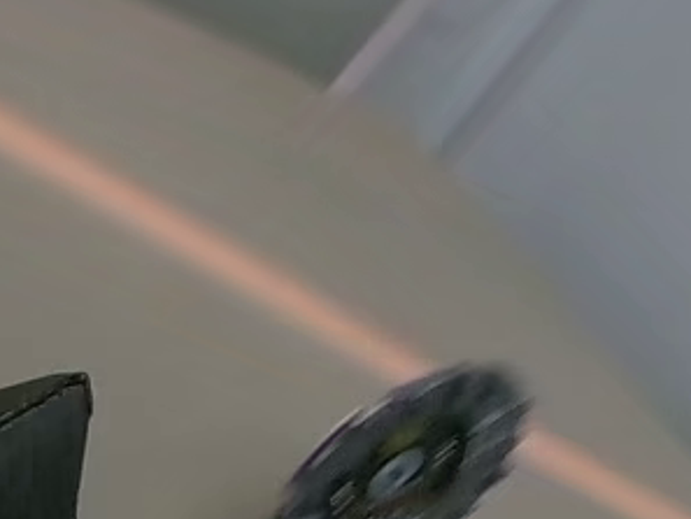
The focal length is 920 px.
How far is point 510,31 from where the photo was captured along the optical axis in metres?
1.141

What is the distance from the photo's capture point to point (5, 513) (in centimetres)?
7.6

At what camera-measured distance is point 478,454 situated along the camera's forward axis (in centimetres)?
26.8

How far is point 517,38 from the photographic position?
114.3cm

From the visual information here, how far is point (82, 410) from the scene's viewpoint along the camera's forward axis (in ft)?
0.337

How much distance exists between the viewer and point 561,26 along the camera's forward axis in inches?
44.03

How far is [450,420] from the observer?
0.835 ft
